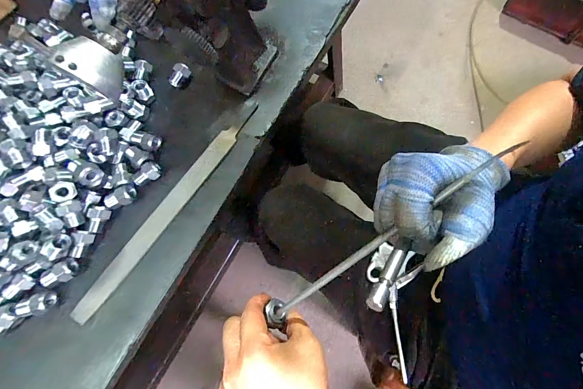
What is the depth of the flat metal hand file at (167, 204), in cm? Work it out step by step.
Endpoints: (255, 104), (76, 322)
Actual span ≈ 33.4 cm
Span in pixels = √((255 - 76)² + (322 - 104)²) = 282 px
Focal length ≈ 310 px
Depth = focal length · actual span / span in pixels = 310 · 33.4 / 282 = 36.7 cm
